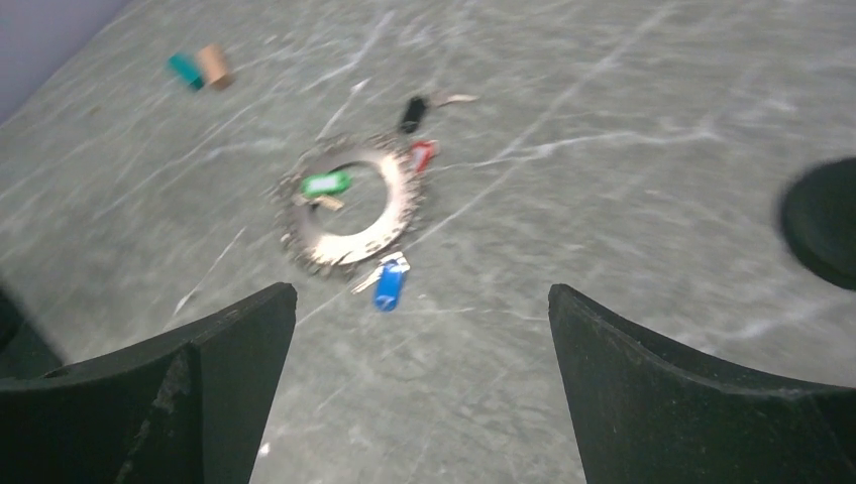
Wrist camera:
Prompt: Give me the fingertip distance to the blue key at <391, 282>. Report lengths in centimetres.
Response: roughly 24.6 cm

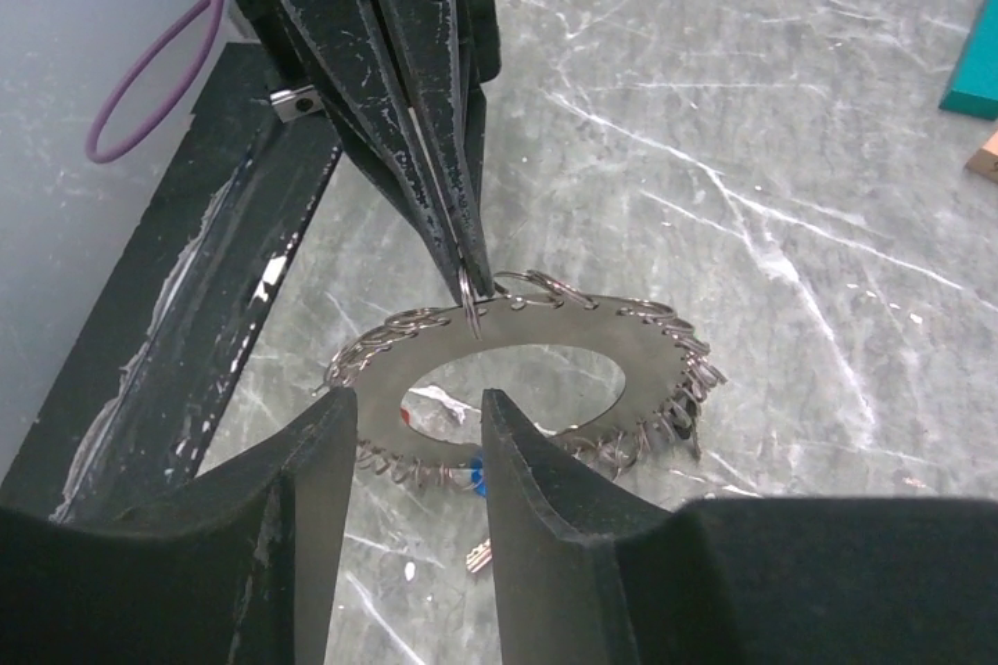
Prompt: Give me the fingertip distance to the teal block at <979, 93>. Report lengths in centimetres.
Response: roughly 33.4 cm

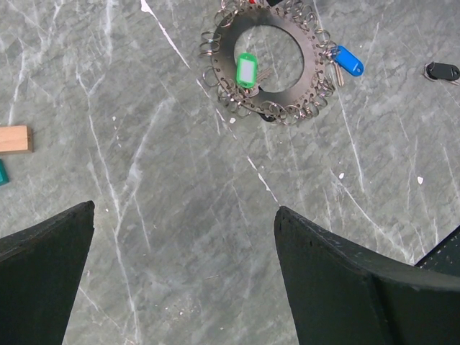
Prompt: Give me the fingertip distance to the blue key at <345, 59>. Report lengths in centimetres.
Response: roughly 33.7 cm

